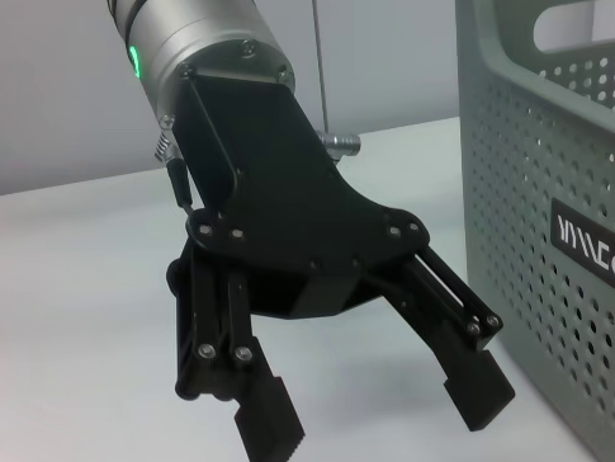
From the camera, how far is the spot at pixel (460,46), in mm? I'd say 383 mm.
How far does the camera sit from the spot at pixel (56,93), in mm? I'd estimate 693 mm.
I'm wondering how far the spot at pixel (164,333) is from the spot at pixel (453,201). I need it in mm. About 241 mm apart.
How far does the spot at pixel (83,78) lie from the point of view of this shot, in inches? I'd estimate 27.2 in.
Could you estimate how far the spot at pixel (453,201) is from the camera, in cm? That's 57.6 cm.
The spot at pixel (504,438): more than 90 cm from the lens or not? nope
